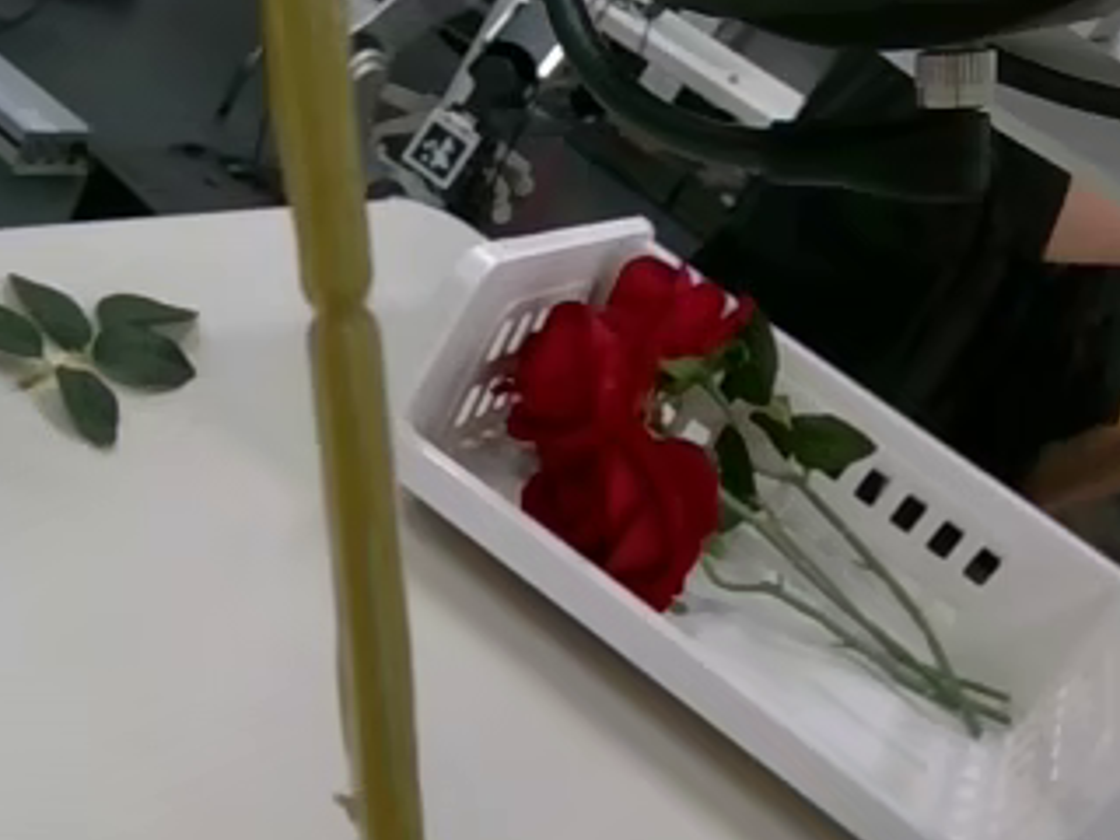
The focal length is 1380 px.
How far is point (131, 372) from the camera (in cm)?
61.0
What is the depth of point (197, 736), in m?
0.447
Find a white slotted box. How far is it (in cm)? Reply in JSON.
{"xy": [1093, 729], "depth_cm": 62.2}
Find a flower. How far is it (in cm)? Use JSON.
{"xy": [645, 509], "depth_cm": 61.1}
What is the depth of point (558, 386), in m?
0.657
